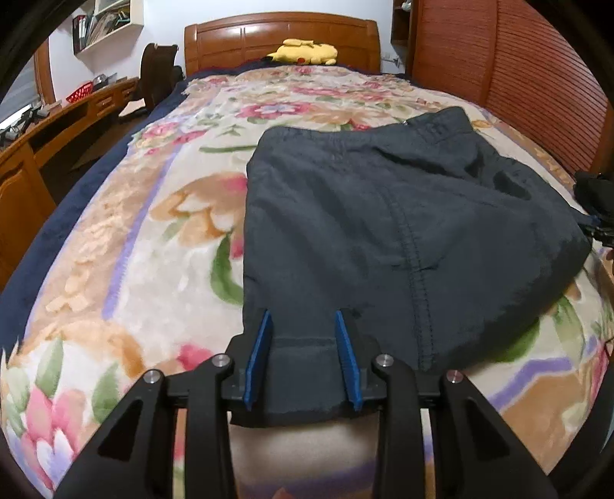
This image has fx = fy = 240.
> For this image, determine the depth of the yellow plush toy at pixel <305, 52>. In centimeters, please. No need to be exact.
Roughly 107 cm.
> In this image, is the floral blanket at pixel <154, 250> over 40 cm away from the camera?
No.
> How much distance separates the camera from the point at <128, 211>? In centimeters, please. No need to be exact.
Roughly 24 cm.
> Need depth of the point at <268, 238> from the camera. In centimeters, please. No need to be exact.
Roughly 16 cm.
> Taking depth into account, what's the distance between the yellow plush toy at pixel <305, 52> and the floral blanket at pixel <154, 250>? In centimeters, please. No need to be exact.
Roughly 155 cm.
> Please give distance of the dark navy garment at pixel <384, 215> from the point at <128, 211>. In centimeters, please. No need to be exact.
Roughly 30 cm.
